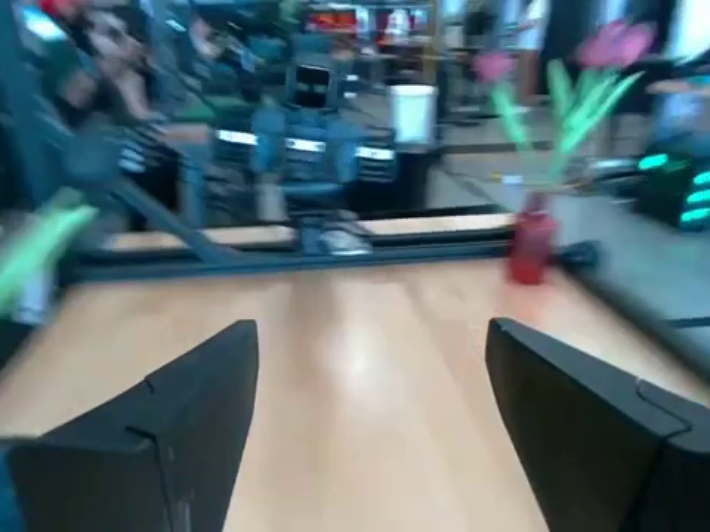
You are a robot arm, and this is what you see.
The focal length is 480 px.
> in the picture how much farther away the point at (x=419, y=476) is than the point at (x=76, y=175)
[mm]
140
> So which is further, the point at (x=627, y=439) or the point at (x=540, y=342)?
point at (x=540, y=342)
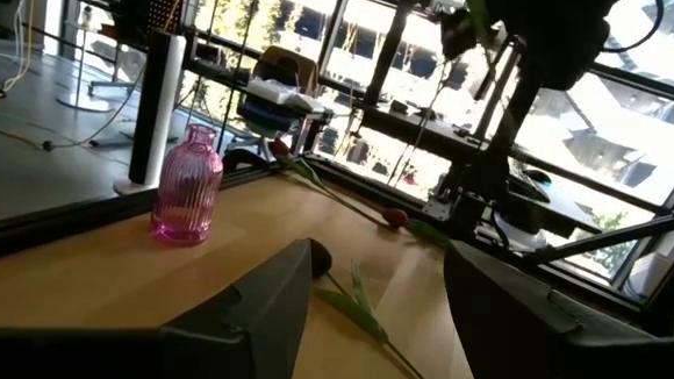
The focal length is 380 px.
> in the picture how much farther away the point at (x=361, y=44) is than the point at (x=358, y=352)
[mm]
3070
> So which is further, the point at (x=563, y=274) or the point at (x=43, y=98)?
point at (x=43, y=98)
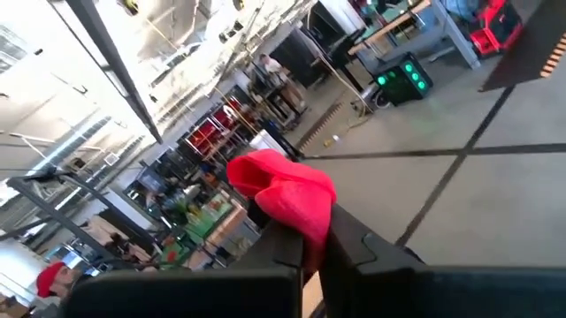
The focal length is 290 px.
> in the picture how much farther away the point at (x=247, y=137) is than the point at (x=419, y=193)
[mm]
2703
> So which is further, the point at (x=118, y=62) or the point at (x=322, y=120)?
point at (x=322, y=120)
